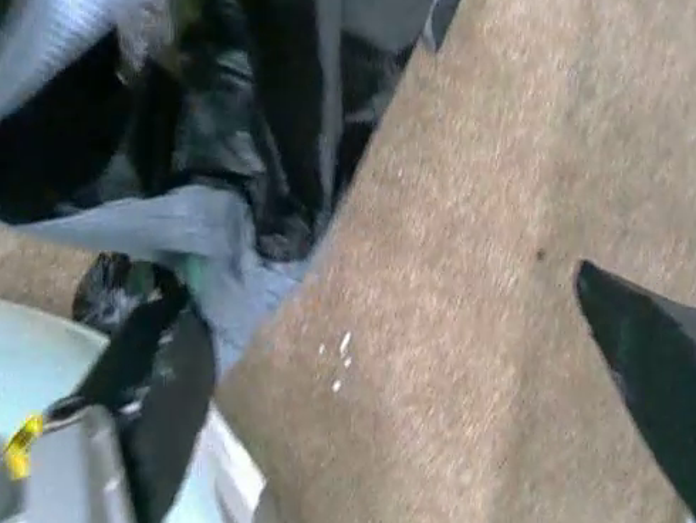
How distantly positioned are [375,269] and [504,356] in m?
0.133

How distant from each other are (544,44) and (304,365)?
13.33 inches

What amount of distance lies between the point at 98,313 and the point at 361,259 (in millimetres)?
226

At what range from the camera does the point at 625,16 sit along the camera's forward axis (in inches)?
18.83

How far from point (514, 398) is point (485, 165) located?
166 millimetres

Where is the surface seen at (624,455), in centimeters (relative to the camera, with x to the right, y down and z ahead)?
(25.7, 13.5, 41.7)

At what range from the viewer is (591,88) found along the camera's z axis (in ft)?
1.519

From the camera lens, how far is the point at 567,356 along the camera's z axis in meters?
0.424

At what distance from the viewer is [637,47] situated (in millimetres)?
474

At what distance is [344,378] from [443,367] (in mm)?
90

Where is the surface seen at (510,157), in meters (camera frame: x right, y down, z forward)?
(0.158, -0.076, 0.446)

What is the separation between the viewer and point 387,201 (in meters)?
0.428

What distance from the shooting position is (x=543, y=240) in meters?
0.437

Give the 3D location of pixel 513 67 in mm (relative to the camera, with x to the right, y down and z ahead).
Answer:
(165, -145, 459)

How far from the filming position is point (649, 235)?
44.6 centimetres

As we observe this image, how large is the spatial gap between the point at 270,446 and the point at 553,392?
258 millimetres

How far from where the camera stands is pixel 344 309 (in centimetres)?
41.1

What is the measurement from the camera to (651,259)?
1.450 ft
